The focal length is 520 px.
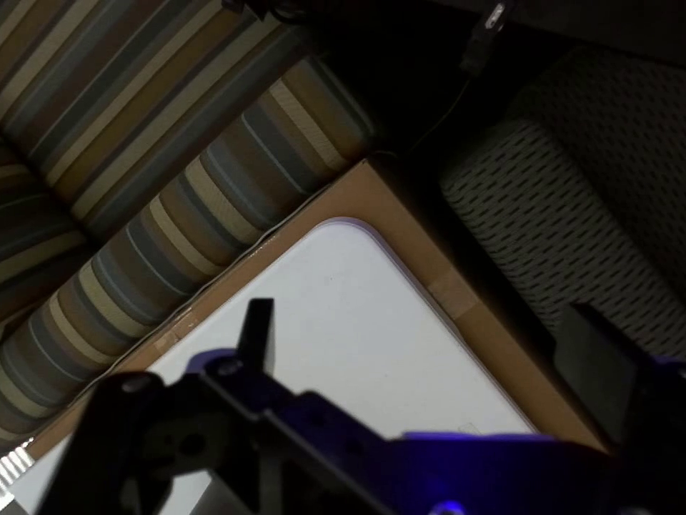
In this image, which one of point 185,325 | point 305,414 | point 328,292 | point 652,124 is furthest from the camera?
point 652,124

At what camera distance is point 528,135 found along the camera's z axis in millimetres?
561

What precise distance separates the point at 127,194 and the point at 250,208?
0.310 metres

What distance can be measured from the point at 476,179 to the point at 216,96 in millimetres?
389

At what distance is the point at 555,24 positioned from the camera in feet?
1.372

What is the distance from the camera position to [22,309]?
72.4 centimetres

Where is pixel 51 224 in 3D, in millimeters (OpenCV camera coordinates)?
(-459, -52, 809)

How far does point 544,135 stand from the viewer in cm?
55.9

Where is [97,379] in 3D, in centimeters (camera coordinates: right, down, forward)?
(-34.0, 16.9, 71.4)

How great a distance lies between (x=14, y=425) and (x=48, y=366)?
12.1cm

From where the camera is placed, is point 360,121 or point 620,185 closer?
point 360,121

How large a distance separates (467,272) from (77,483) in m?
0.533

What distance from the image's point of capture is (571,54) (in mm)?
690

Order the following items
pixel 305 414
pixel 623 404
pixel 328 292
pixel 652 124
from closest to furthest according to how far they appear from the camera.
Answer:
pixel 305 414
pixel 623 404
pixel 328 292
pixel 652 124

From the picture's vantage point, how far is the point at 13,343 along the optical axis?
28.17 inches

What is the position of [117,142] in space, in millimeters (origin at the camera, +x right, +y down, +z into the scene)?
(-344, -175, 789)

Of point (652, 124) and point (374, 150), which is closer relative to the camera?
point (374, 150)

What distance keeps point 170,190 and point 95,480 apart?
0.587 m

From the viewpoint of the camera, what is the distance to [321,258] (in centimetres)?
55.3

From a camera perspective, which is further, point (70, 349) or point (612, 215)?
point (70, 349)

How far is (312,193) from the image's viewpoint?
60.7 centimetres

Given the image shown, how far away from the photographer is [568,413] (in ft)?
1.876

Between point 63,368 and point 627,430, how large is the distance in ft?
2.468
